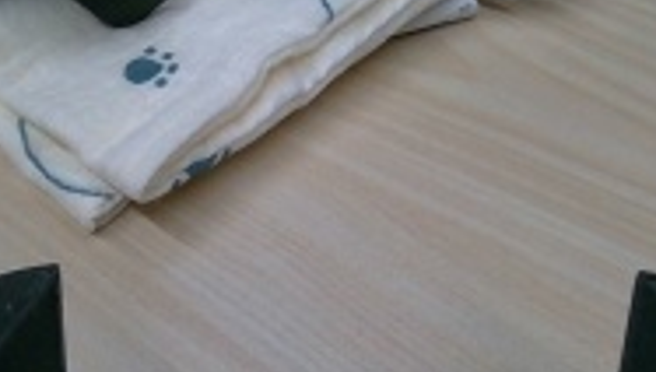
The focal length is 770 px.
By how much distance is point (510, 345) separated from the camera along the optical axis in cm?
15.5

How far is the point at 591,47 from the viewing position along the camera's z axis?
0.731 feet

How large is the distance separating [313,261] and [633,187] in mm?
79

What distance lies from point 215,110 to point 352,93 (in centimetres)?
4.7

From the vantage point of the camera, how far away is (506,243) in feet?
0.567

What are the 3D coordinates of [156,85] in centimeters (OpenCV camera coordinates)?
(-4.1, -2.4, 18.0)

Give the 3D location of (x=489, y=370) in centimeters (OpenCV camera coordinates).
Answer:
(3.2, 3.6, 15.1)

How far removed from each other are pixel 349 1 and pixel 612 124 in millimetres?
73

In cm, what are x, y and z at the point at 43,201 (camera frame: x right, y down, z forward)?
(-6.7, 0.4, 17.4)

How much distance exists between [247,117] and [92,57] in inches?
1.77

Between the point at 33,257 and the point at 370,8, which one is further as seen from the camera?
the point at 370,8

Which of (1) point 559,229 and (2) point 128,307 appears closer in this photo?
(2) point 128,307

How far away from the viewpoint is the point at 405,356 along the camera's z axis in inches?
5.98

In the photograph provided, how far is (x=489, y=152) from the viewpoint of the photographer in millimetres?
193

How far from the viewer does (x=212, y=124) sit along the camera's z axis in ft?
0.561

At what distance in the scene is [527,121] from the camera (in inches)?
7.92

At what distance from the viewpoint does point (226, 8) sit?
0.666 feet

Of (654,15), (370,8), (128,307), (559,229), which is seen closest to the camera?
(128,307)

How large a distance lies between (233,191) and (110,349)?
1.92 inches

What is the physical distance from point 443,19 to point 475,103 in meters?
0.034

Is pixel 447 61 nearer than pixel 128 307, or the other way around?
pixel 128 307

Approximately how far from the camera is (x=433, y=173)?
0.187 metres

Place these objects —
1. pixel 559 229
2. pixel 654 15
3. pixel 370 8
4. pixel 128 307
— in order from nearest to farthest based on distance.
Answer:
pixel 128 307
pixel 559 229
pixel 370 8
pixel 654 15
